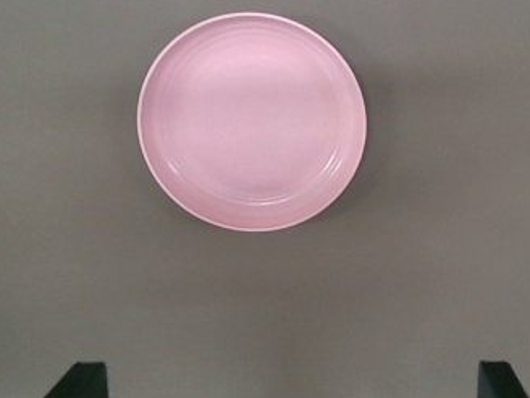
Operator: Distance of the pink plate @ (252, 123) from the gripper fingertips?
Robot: 41.7 centimetres.
